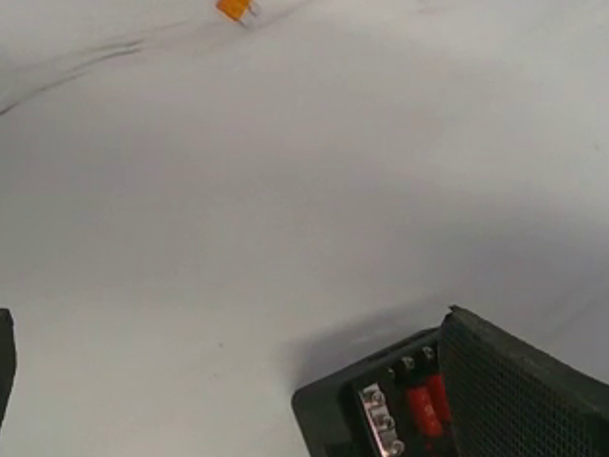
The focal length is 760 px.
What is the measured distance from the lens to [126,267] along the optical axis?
0.283 metres

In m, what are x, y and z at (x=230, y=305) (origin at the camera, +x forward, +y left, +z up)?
(0.304, 0.030, -0.031)

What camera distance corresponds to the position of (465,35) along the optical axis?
0.426 m

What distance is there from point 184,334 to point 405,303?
0.113m

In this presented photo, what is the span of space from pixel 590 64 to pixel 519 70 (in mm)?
69

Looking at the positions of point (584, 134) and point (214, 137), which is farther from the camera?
point (584, 134)

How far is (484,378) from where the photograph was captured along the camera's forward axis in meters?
0.129

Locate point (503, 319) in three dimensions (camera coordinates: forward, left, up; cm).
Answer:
(38.6, -9.8, -4.5)

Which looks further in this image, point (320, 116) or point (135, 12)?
point (320, 116)

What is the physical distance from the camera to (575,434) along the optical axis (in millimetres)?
95

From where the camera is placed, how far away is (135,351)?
0.277 meters

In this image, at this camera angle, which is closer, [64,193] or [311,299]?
[64,193]

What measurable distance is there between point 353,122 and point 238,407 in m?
0.148

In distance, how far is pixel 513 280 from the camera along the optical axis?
1.300 ft

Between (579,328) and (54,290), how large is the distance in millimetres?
279

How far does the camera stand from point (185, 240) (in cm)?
30.0

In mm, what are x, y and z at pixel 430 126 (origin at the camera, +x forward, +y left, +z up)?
(393, -63, 52)

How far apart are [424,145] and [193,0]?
136 millimetres

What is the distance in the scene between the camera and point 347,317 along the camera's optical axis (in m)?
0.333

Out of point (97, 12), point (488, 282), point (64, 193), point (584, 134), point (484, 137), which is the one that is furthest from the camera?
point (584, 134)

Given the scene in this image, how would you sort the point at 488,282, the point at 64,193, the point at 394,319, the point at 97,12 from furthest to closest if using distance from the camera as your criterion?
the point at 488,282 → the point at 394,319 → the point at 97,12 → the point at 64,193

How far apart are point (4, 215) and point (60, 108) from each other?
0.049 metres

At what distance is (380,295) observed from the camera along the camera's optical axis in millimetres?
346
